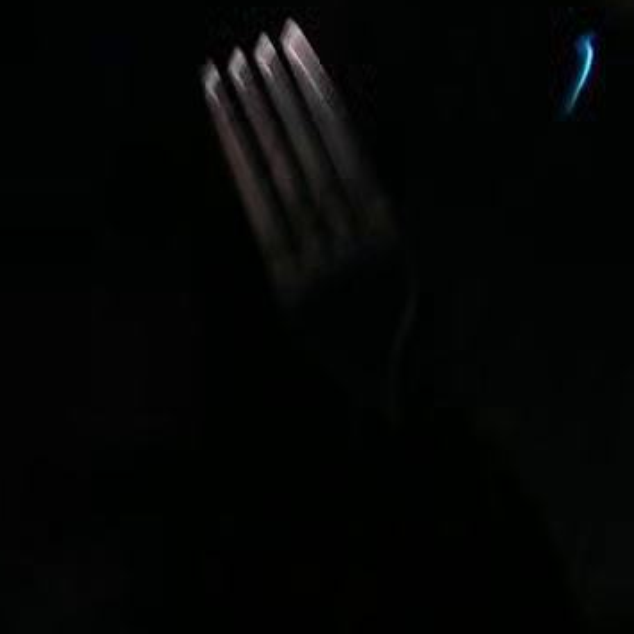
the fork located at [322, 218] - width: 2.2 cm.
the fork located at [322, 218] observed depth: 11.4 cm.
